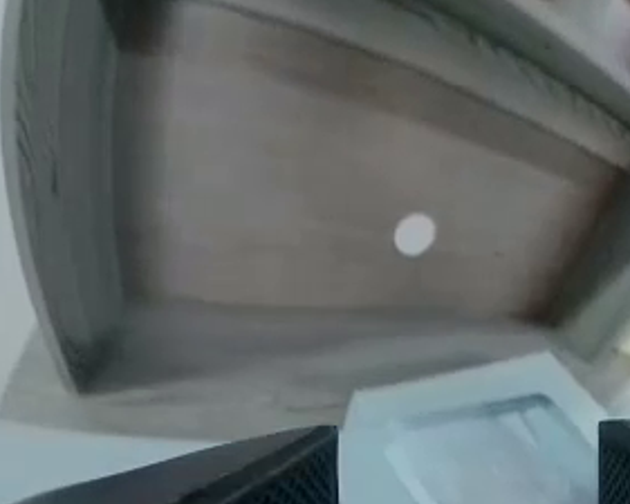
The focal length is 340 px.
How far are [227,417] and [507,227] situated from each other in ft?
1.22

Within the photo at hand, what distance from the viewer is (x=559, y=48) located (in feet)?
0.56

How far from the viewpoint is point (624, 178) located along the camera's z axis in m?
0.34

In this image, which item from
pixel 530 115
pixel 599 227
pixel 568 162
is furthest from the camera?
pixel 599 227

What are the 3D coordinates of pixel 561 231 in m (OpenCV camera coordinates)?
(0.339, -0.032, 0.389)

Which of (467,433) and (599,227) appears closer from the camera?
(467,433)

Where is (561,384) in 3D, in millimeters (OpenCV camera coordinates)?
(244, 143, 271)

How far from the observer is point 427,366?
14.15 inches

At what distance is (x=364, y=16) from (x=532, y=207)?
11.74 inches

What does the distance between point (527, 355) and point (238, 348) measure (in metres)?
0.37

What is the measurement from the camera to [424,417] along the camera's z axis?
25.1cm

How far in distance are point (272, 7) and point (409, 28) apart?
0.11 metres

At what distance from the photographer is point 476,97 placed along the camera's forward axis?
28.8 centimetres

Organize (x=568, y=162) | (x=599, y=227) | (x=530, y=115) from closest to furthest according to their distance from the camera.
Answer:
1. (x=530, y=115)
2. (x=568, y=162)
3. (x=599, y=227)

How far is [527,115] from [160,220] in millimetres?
382

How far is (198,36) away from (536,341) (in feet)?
1.77

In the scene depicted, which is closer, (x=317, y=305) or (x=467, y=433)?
(x=467, y=433)

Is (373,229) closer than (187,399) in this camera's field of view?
No

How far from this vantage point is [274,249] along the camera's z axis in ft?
1.21

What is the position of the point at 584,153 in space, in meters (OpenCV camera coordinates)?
(0.322, -0.133, 0.322)

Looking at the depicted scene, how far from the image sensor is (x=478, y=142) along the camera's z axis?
0.32 meters

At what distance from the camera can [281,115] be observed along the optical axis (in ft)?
0.98

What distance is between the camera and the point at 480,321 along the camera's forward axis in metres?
0.44
